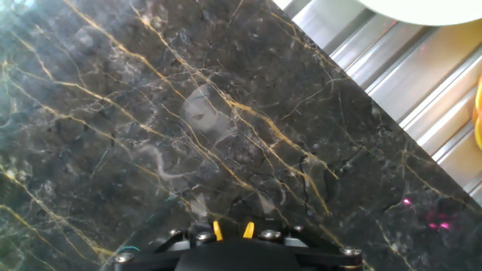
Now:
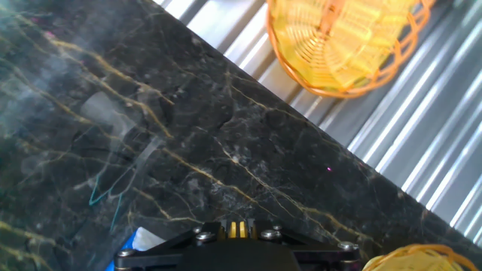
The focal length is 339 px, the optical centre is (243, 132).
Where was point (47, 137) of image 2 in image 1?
[208, 199]
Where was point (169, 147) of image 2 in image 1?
[326, 224]
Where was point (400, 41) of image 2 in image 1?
out of view
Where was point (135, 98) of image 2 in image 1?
[300, 168]
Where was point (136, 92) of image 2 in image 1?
[302, 162]
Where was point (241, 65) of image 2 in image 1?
[421, 143]
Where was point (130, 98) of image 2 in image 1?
[295, 168]
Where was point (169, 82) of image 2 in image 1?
[338, 154]
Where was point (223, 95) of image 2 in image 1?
[395, 174]
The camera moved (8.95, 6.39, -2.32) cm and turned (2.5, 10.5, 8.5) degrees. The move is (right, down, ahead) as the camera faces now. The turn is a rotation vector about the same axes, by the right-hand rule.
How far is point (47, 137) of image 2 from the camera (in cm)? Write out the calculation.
Same point in image 1: (208, 199)
Lens distortion: small
Corrected for the turn = (208, 199) rotated by (-2.5, -10.5, -8.5) degrees = (155, 226)
Disparity in x = 155 - 47 = 108 px
Pixels from centre = 155 - 243 = -88 px
Depth = (focal length * move right - pixels from centre * move ahead) / disparity = (339 * 8.95 - (-88) * (-2.32)) / 108 = (3034.05 - 204.16) / 108 = 2829.89 / 108 = 26.2 cm
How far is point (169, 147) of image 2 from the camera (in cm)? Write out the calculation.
Same point in image 1: (326, 224)
Lens distortion: small
Corrected for the turn = (326, 224) rotated by (-2.5, -10.5, -8.5) degrees = (276, 228)
Disparity in x = 276 - 169 = 107 px
Pixels from centre = 276 - 243 = 33 px
Depth = (focal length * move right - pixels from centre * move ahead) / disparity = (339 * 8.95 - 33 * (-2.32)) / 107 = (3034.05 - (-76.56)) / 107 = 3110.61 / 107 = 29.1 cm
